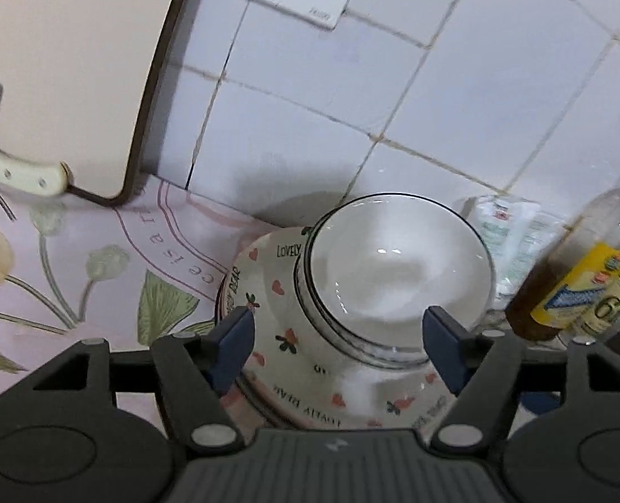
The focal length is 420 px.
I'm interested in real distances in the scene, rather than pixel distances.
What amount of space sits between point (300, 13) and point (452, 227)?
0.201 meters

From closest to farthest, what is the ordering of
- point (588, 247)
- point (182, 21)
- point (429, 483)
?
point (429, 483) → point (182, 21) → point (588, 247)

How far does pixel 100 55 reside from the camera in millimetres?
278

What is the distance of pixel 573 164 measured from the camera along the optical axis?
0.372 m

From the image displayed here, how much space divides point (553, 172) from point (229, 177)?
1.101 ft

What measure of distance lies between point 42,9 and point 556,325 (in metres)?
0.633

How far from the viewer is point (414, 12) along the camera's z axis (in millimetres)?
289

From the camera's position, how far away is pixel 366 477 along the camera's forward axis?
0.176 feet

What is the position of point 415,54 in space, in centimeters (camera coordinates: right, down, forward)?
(8.7, -16.3, 31.5)

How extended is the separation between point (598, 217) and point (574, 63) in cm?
18.0

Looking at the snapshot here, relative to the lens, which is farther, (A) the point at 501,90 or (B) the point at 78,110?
(A) the point at 501,90

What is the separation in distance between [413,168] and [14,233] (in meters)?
0.368

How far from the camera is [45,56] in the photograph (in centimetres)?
27.3

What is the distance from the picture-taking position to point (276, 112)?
360mm

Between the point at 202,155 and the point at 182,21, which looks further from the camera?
the point at 202,155

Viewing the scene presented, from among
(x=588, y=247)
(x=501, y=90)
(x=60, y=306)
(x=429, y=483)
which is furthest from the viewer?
(x=588, y=247)

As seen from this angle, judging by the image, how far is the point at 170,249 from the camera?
1.166 ft

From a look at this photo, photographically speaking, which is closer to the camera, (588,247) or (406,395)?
(406,395)

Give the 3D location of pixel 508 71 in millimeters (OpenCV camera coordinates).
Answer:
(173, -156, 314)

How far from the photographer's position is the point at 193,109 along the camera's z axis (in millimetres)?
359

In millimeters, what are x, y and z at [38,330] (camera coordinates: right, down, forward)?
(-194, 60, 251)

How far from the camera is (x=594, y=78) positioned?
30.5 centimetres

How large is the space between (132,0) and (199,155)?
17.0 cm
